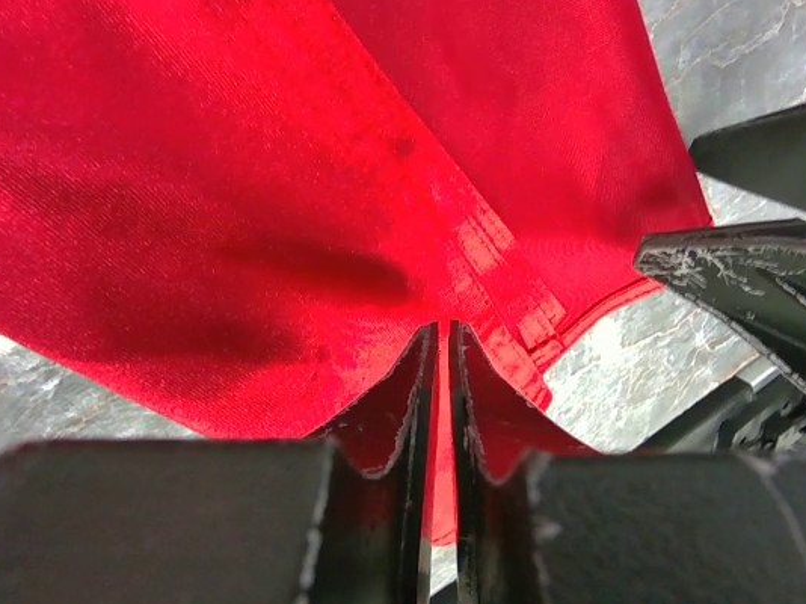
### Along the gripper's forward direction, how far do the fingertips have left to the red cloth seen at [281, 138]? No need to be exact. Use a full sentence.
Ignoring sideways offset, the red cloth is ahead of the fingertips along the tool axis by 20 millimeters.

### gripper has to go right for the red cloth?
No.

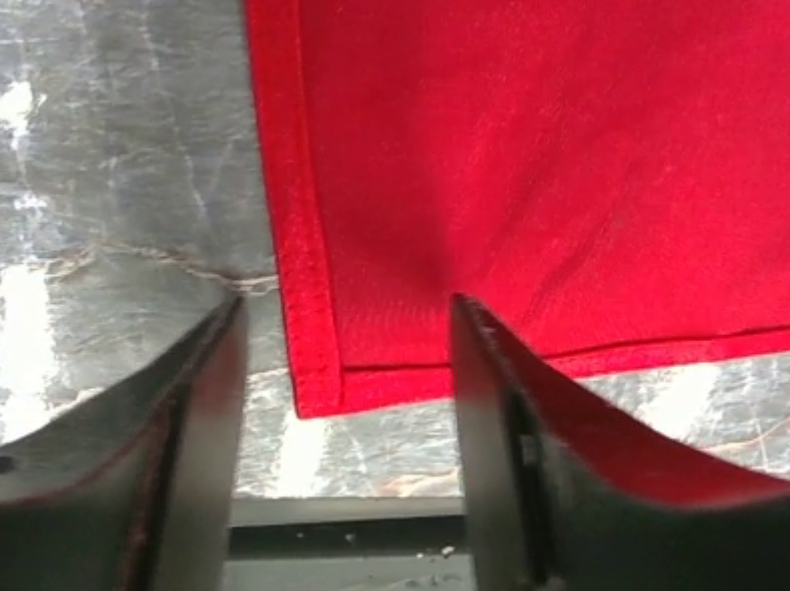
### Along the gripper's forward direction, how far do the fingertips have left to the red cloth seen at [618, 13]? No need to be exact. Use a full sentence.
Ignoring sideways offset, the red cloth seen at [618, 13] is ahead of the fingertips along the tool axis by 28 millimeters.

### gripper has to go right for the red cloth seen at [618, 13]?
Yes.

